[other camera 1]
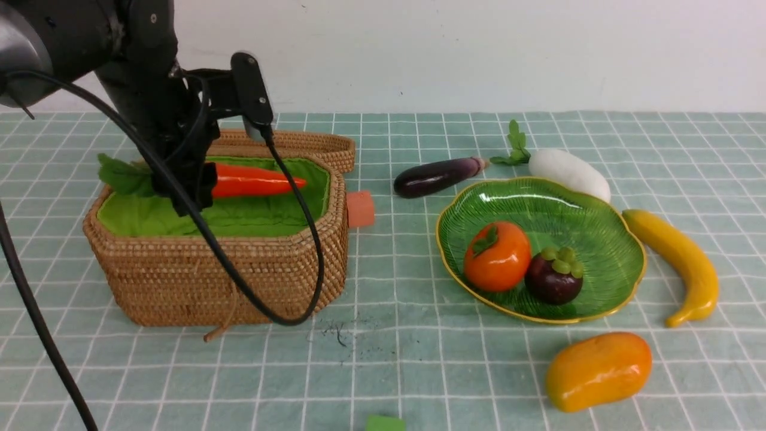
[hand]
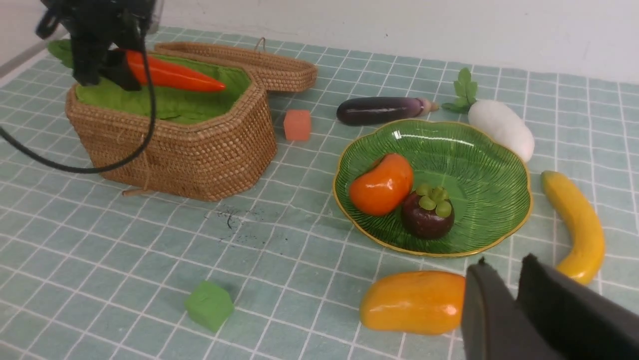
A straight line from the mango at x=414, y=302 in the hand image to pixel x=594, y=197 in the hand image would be 316 mm long.
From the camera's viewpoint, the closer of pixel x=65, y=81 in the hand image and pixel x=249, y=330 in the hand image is pixel x=249, y=330 in the hand image.
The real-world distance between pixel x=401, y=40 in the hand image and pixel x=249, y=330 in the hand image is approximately 610 mm.
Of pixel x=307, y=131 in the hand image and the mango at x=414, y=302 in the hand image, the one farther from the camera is pixel x=307, y=131 in the hand image.
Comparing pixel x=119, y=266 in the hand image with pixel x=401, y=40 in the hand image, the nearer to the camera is pixel x=119, y=266 in the hand image.
